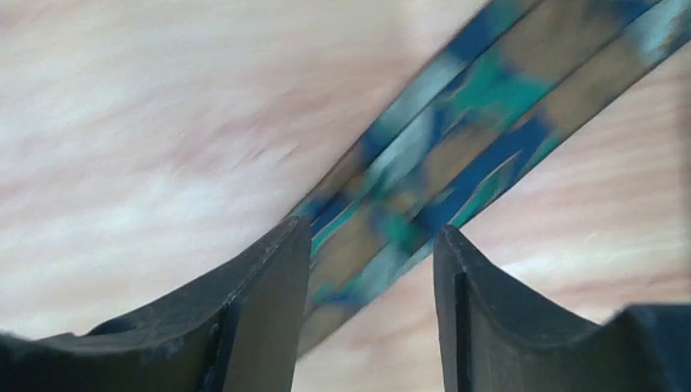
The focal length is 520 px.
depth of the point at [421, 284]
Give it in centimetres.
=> The z-distance from the camera to the point at [421, 284] is 26.3 centimetres.
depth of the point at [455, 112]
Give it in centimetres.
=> The z-distance from the camera to the point at [455, 112] is 23.0 centimetres.
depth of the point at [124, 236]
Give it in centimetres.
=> The z-distance from the camera to the point at [124, 236] is 26.8 centimetres.
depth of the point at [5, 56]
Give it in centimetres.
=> The z-distance from the camera to the point at [5, 56] is 24.3 centimetres.
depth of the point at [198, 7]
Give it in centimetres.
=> The z-distance from the camera to the point at [198, 7] is 22.8 centimetres.
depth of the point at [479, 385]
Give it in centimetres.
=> The z-distance from the camera to the point at [479, 385] is 6.6 centimetres.
